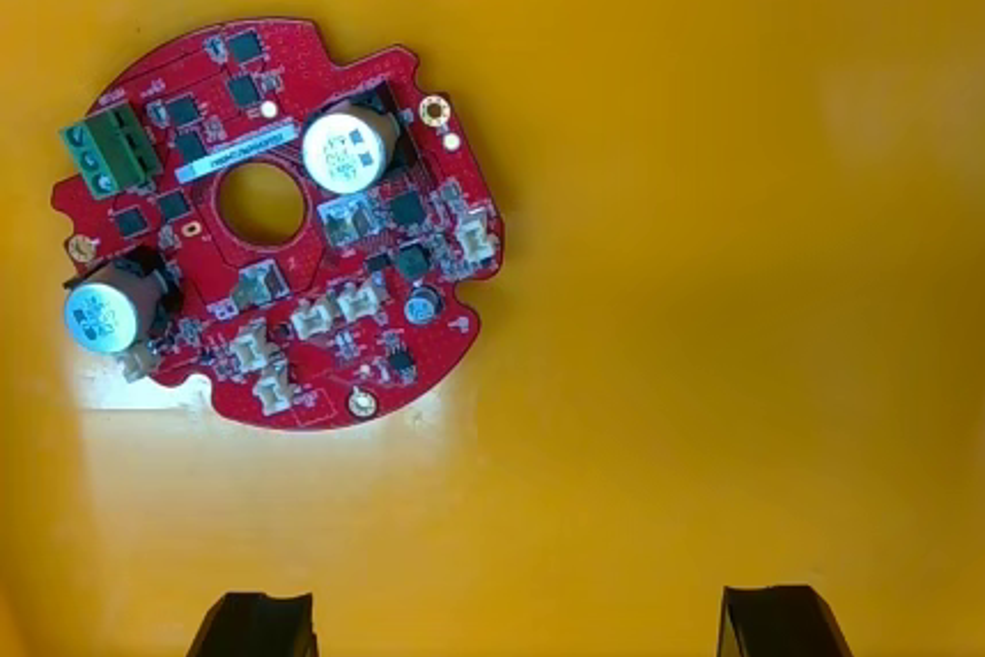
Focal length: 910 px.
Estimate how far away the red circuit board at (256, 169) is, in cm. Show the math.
Real size ≈ 9.0 cm
Endpoints: (198, 32), (362, 419)
Size in the image = sqrt((362 - 198)^2 + (419 - 32)^2) = 420 px
Distance from the camera = focal length * real size / size in the image = 910 * 9.0 / 420 = 19.5 cm
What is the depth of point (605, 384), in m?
0.218
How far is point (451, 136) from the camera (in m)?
0.181
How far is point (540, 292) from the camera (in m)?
0.206
